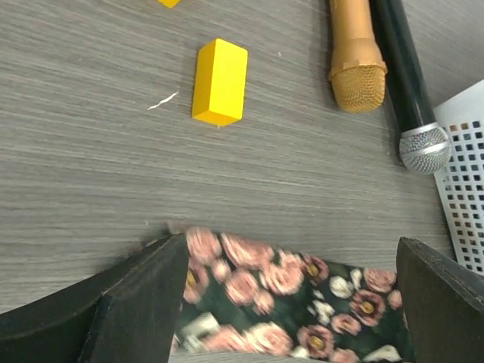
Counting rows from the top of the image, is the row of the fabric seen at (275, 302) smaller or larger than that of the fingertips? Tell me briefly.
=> The row number is larger for the fabric seen at (275, 302).
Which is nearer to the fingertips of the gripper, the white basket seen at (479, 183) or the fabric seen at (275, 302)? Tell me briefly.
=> The nearer one: the fabric.
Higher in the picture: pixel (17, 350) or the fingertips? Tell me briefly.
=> In the picture, the fingertips appear higher than pixel (17, 350).
